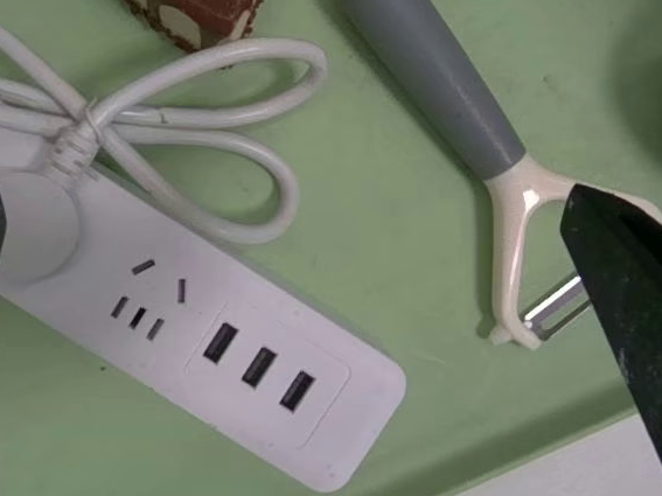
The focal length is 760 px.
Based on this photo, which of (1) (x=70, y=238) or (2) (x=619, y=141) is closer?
(1) (x=70, y=238)

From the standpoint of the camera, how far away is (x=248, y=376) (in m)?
0.234

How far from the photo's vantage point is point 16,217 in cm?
20.4

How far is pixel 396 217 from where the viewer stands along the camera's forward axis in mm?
267

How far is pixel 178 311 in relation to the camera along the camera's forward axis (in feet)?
0.747

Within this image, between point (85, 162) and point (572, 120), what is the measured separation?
0.550ft

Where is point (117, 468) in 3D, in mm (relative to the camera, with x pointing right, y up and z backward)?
(-75, -77, -258)

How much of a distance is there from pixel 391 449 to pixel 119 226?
125 mm

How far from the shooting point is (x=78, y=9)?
0.808 feet

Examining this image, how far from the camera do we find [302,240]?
10.36 inches

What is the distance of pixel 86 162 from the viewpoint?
0.689 ft

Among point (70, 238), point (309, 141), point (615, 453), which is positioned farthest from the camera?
point (615, 453)

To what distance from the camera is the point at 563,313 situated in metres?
0.278

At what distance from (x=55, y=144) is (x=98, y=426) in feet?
0.339

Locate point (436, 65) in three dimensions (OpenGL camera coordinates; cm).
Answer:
(3.3, 5.9, -24.8)

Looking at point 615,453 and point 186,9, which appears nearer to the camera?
point 186,9

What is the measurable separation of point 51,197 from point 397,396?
0.121 meters
